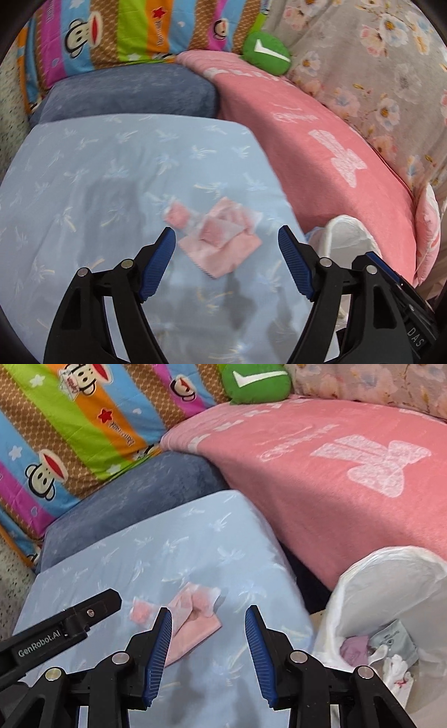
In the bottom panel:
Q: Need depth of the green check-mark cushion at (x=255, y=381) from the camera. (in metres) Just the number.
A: 0.933
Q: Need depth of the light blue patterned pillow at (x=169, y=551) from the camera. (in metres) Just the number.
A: 0.415
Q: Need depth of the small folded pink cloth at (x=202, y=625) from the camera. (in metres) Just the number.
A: 0.274
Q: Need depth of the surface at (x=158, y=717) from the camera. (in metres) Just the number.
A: 0.198
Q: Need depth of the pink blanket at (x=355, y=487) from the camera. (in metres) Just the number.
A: 0.322
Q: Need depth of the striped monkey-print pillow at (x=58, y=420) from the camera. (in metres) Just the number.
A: 0.647
